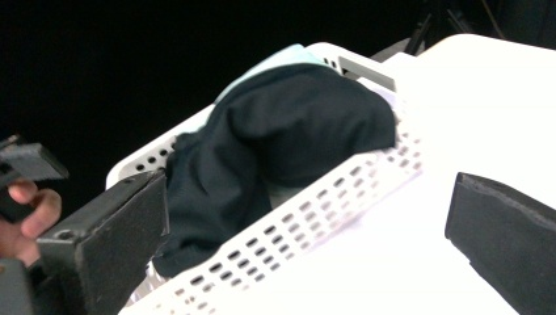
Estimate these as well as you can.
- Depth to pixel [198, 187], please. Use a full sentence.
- Pixel [198, 187] is at a depth of 185 mm.
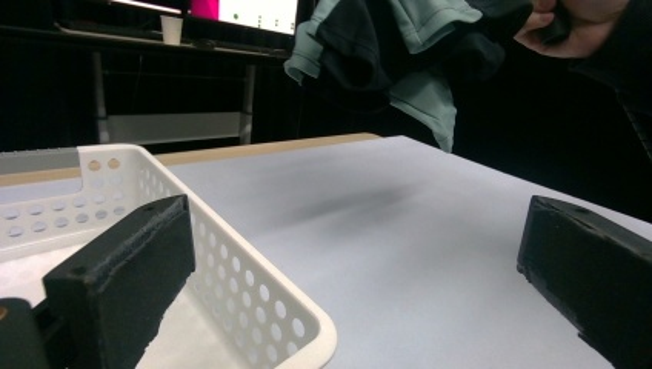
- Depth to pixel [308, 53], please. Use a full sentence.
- Pixel [308, 53] is at a depth of 308 mm.
